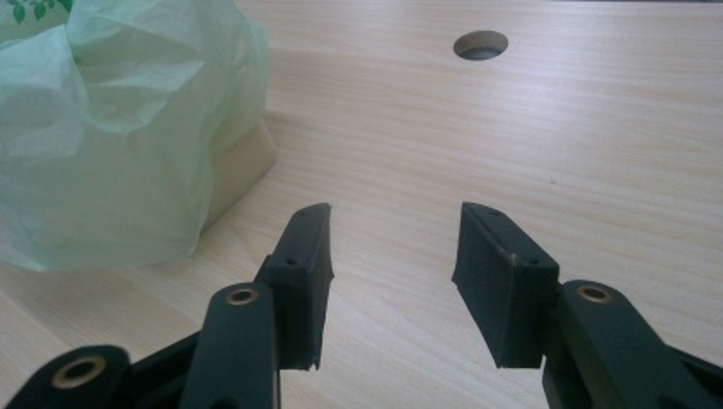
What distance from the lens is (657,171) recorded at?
0.233 metres

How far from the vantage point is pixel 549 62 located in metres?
0.315

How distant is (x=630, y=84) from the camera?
11.04 inches

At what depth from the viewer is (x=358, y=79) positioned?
0.359m

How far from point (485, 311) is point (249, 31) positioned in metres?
0.244

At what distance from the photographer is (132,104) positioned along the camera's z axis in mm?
185

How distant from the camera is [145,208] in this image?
0.709ft

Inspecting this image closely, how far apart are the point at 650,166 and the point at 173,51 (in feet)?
0.964

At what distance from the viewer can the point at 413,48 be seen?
14.58 inches

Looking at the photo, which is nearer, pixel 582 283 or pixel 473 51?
pixel 582 283

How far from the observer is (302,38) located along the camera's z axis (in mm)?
432

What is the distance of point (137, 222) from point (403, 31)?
31.7cm

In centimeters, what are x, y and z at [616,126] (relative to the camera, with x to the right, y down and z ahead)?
(18.0, -5.5, 26.0)

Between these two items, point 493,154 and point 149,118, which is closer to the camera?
point 149,118

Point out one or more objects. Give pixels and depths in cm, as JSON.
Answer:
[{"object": "beige bin wall", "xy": [239, 166], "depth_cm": 28.4}, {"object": "bag", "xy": [118, 128], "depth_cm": 18.0}]

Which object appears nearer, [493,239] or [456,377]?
[493,239]

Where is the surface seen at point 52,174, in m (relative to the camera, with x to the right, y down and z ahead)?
(-0.148, -0.014, 0.176)

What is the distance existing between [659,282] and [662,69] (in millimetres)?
185
